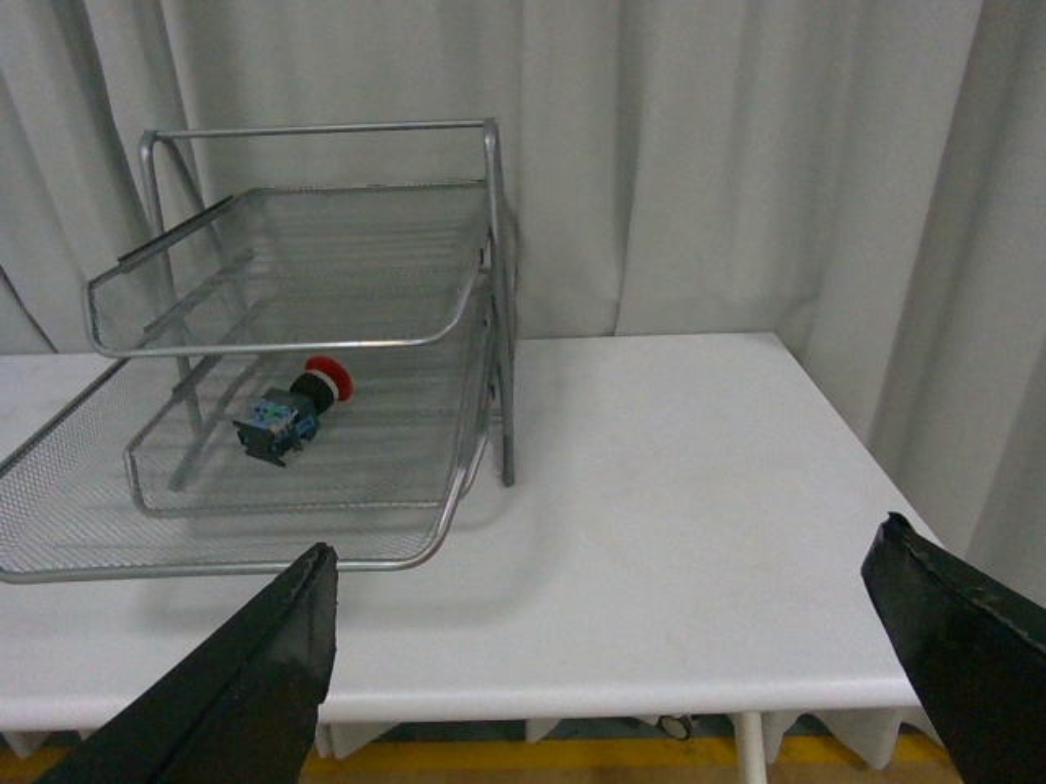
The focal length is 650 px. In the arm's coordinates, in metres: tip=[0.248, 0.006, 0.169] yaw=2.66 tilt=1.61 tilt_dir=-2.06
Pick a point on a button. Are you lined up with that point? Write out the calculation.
Button: at (295, 409)
Going straight down, the gripper lands: below the picture
Offset right in the picture ≈ -0.160 m
Offset up in the picture ≈ 0.292 m
Picture right, in the arm's axes = (cos(yaw), sin(yaw)) = (cos(2.66), sin(2.66)) = (-0.886, 0.463)
Picture up, in the arm's axes = (-sin(yaw), cos(yaw)) = (-0.463, -0.886)
Move = offset right × picture right + offset up × picture up = -0.160 × (-0.886, 0.463) + 0.292 × (-0.463, -0.886) = (0.007, -0.333) m
New position = tip + move = (0.248, 0.006) + (0.007, -0.333) = (0.255, -0.327) m
Length of the move = √(0.007² + (-0.333)²) = 0.333 m
Lined up (within 0.02 m)? 0.333 ≥ 0.02, so no
